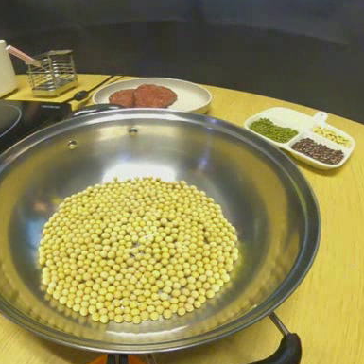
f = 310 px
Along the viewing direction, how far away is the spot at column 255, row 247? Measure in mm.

Maybe 238 mm.

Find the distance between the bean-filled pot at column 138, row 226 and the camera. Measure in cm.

25.9 cm.

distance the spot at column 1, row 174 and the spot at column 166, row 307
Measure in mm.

That's roughly 189 mm.

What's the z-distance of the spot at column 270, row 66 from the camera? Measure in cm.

Estimated at 60.4 cm.

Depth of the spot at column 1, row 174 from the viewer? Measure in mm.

Estimated at 232 mm.

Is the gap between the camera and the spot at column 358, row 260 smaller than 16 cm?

No

